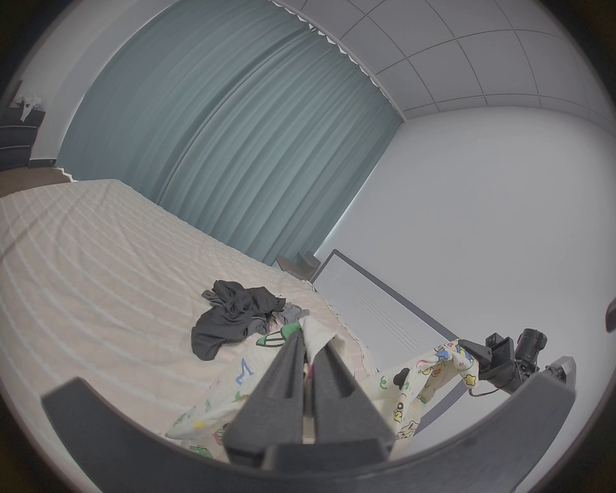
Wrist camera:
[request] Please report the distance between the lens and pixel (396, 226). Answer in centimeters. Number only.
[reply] 122.6
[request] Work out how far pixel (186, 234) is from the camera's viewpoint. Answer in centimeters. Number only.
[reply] 93.8
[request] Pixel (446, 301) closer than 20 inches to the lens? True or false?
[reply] False
